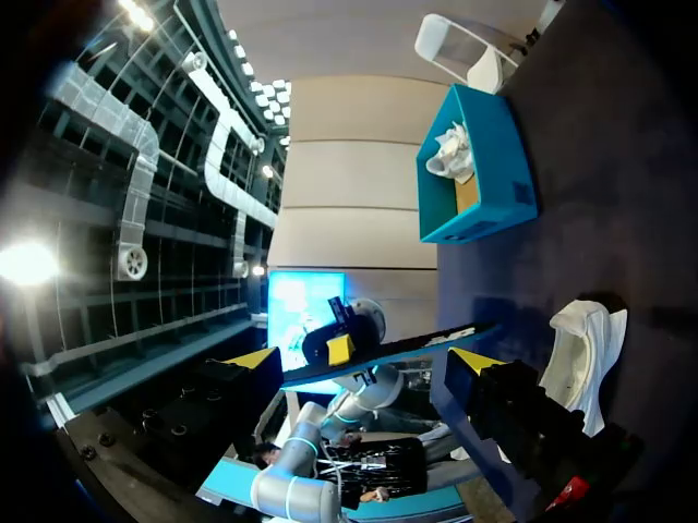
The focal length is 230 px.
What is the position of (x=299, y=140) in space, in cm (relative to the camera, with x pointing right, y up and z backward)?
(-71.8, 140.5, -217.0)

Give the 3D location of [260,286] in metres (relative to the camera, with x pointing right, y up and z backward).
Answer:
(-2.837, -0.492, -5.768)

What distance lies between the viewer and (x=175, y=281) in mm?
3316

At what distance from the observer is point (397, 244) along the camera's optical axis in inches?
81.95

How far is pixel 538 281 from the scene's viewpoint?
0.340 metres

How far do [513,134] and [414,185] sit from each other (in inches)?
79.47

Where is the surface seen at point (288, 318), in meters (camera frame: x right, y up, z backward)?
(-0.620, -0.413, -1.765)

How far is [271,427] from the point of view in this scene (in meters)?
4.615

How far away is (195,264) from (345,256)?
12.790 feet

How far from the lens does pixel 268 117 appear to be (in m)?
4.421

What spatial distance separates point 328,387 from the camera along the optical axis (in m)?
1.737

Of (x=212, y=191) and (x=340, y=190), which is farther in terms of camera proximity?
(x=212, y=191)

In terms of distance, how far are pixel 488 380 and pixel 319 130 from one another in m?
2.609

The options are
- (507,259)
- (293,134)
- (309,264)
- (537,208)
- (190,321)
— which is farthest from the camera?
(190,321)

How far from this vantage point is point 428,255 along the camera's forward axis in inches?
80.96

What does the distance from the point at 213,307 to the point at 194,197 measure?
2612 millimetres

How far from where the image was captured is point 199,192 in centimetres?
367.0

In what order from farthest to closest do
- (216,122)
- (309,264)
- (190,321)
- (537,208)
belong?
(190,321) > (216,122) > (309,264) > (537,208)

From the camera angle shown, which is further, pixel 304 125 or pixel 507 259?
pixel 304 125

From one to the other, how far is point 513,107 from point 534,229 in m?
0.281

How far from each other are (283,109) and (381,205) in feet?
13.960

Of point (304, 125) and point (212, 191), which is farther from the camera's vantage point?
point (212, 191)

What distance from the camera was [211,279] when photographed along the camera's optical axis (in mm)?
4488
